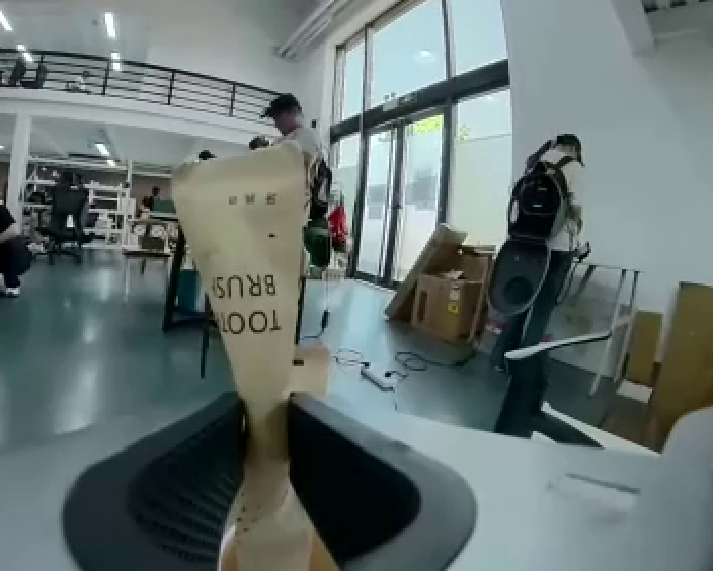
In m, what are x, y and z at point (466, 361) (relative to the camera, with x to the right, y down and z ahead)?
(0.759, 0.517, 2.150)

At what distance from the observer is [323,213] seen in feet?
7.026

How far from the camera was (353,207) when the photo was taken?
4.944 metres

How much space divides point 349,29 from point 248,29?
231.0cm

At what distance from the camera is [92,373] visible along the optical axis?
1.021 meters

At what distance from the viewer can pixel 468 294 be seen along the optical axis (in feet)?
8.177

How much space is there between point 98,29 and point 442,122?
24.777 ft

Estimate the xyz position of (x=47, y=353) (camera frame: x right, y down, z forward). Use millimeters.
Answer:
(-1457, 402, 1003)

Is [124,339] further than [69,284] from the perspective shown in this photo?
No

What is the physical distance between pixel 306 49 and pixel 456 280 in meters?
5.763

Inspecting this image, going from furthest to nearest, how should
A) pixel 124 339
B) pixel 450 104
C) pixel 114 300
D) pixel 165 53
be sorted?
pixel 165 53 > pixel 450 104 > pixel 114 300 > pixel 124 339

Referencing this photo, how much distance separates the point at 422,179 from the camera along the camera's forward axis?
13.117 feet

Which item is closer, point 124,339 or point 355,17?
point 124,339

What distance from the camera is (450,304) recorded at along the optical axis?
98.43 inches

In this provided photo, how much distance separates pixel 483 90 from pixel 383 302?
2.661 metres

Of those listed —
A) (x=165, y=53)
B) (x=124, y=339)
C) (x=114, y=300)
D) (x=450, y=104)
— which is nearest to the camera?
(x=124, y=339)

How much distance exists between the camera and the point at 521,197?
1.758 meters

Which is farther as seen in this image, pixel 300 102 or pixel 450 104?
pixel 300 102

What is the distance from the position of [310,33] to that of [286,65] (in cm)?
104.5

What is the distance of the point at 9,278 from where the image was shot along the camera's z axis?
1357 mm

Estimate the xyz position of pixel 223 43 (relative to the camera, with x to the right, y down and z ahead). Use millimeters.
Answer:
(-2398, -4924, 4621)

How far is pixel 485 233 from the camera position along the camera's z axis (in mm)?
3365

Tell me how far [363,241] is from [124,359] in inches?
158.18
